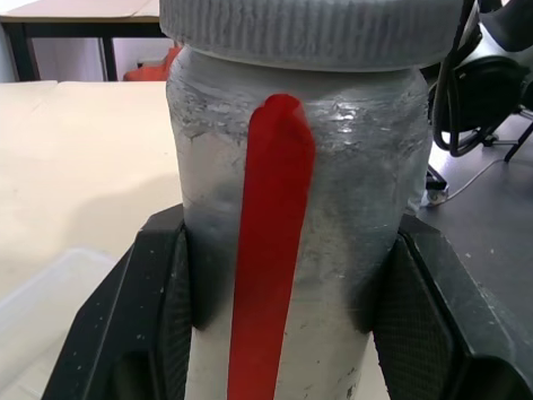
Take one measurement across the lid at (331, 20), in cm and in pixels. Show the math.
Physical span ~ 4.6 cm
Endpoints: (160, 12), (457, 26)
Span in pixels = sqrt((457 - 160)**2 + (26 - 12)**2) = 297 px
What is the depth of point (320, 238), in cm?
7.0
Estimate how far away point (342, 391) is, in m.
0.09
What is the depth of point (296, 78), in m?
0.06
